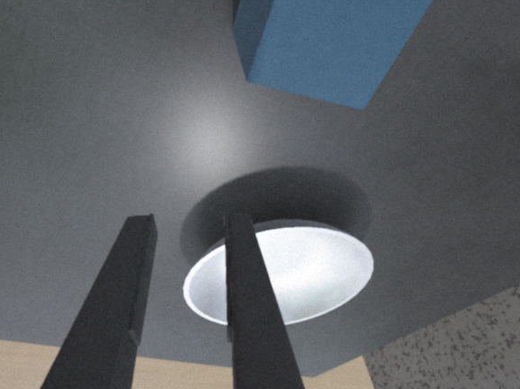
Q1. Relative to the hand, does the bowl at pixel (293,268) fall on the left or right?
A1. right

Q2. Hey, is the hand aimed at the spot at (250,118) to within about 1 centimeter? (Y/N)
A2. N

Q3. The block at pixel (325,27) on the left side of the tool? (Y/N)
A3. N

Q4. the spot at (11,125) less than 23 centimeters from the end effector fingertips
(Y/N)
A4. Y

Q5. What lateral offset do the fingertips have to make up to be aligned with the spot at (158,310)? [cm]
A5. 4.8 to the left

Q6. Find the depth of the block at pixel (325,27). [cm] Digits only.
A6. 8.4

